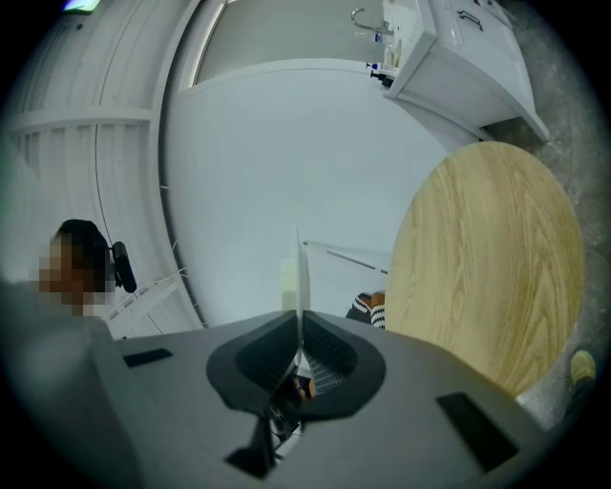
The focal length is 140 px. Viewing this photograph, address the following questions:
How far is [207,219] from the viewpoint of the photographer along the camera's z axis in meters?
1.076

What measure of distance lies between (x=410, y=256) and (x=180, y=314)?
263.0 cm

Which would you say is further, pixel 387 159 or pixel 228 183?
pixel 228 183

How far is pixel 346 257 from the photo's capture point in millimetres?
941

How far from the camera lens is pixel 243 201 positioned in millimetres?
948

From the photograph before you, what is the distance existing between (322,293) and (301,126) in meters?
1.145

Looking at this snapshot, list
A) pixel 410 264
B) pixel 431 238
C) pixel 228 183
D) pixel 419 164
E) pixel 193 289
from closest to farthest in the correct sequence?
pixel 431 238 < pixel 410 264 < pixel 419 164 < pixel 228 183 < pixel 193 289

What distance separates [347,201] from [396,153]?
39.1 centimetres

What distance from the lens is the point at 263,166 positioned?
0.829 metres

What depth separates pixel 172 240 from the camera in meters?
1.294

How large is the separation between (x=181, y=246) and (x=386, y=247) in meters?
1.935

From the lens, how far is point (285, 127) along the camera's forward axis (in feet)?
2.322

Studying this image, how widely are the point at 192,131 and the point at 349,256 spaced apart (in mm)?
1581

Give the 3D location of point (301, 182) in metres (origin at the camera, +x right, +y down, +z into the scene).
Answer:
(-0.036, -0.368, 0.822)

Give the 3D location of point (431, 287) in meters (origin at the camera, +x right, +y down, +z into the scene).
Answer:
(0.286, 0.099, 0.266)

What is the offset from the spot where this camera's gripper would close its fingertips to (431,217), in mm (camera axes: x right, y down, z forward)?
(330, -124, 199)

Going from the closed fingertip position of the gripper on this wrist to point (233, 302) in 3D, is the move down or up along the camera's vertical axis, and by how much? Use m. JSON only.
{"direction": "down", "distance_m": 0.575}

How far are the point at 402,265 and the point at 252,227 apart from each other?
94.2 centimetres

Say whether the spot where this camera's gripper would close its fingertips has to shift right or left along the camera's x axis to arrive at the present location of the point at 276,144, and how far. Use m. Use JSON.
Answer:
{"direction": "left", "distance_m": 0.179}

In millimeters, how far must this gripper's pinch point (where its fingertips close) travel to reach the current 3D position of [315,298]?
1090

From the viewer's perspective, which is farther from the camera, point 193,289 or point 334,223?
point 193,289

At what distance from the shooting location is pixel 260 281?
46.88 inches

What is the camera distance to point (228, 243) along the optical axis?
1.113m

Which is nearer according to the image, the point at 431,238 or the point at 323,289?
the point at 431,238

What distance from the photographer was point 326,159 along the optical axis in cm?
74.0

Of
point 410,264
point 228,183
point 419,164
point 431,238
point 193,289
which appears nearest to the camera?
point 431,238

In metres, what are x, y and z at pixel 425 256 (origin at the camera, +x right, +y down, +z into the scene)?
(0.305, 0.031, 0.312)
